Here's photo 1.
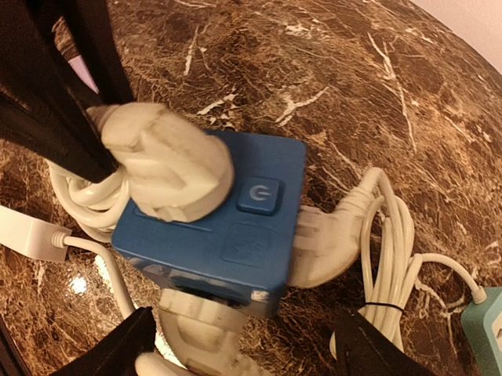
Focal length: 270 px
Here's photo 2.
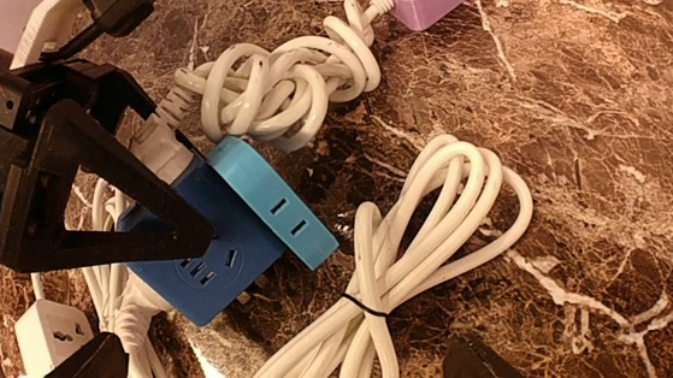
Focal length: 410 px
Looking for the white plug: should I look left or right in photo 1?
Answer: left
